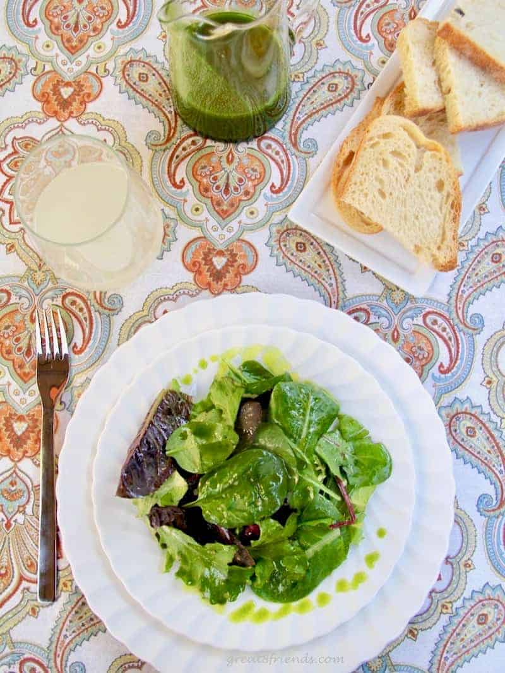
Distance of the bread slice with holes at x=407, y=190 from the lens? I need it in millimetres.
approx. 627 mm

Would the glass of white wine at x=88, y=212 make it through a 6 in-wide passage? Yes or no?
yes

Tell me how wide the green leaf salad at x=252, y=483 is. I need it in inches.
approx. 6.3 in

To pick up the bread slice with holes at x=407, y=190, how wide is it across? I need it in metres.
approx. 0.067 m

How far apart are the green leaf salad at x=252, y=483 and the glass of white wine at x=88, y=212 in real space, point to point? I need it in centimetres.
approx. 19.8 cm

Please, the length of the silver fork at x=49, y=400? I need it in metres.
approx. 0.193 m

